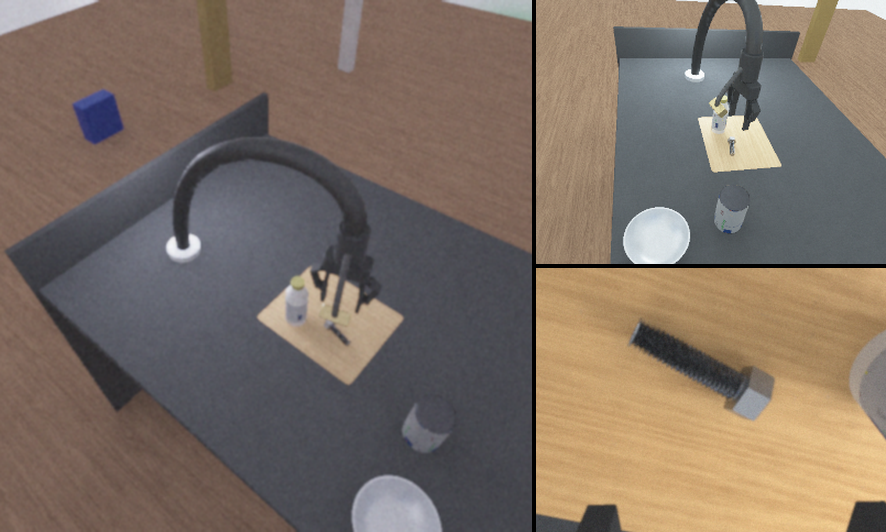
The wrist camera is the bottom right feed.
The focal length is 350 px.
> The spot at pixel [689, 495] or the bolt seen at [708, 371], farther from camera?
the spot at pixel [689, 495]
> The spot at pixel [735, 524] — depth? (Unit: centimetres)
25.8 cm
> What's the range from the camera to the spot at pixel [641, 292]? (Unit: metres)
0.179 m
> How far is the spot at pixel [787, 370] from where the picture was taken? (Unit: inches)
7.9 in
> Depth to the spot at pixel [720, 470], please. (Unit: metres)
0.233 m
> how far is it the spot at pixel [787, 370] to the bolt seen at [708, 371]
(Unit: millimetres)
48 mm
